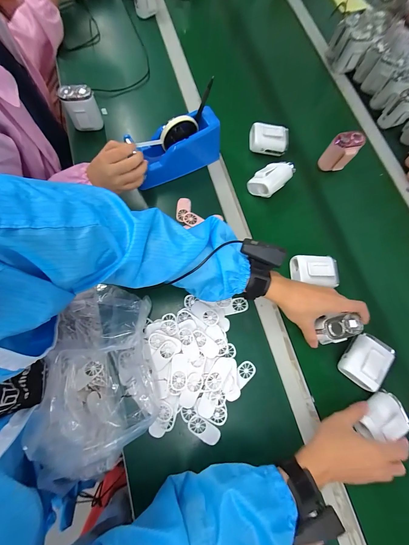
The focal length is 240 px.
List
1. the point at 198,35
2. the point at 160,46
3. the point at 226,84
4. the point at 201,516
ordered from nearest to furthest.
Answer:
1. the point at 201,516
2. the point at 160,46
3. the point at 198,35
4. the point at 226,84

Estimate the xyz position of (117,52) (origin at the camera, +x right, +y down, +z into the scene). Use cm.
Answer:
(-26.6, -67.2, 72.2)

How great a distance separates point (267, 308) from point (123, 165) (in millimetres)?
376

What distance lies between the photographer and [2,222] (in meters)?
0.21

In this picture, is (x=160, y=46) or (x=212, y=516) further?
(x=160, y=46)

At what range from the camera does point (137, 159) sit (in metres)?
0.42

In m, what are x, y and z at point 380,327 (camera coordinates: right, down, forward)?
(0.442, 0.138, 0.594)

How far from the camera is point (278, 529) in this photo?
0.28 metres

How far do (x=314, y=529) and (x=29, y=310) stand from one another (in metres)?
0.44

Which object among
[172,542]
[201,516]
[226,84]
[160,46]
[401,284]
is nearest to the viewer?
[172,542]

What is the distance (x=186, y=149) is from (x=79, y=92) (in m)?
0.26

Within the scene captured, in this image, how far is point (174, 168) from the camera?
52.1 cm

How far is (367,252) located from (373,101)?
43.8 cm

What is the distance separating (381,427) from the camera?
383 mm

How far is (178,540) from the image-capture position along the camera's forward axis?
0.857 ft

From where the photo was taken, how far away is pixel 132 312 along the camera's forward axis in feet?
1.34

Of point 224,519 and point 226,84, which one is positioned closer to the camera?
point 224,519

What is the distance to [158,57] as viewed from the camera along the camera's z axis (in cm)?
64.1

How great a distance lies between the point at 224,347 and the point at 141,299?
17.6cm

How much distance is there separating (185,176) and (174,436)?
526mm

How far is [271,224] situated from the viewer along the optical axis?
597mm

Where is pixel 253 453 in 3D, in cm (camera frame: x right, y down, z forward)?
(8.1, 30.1, 39.3)

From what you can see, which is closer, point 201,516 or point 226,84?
point 201,516
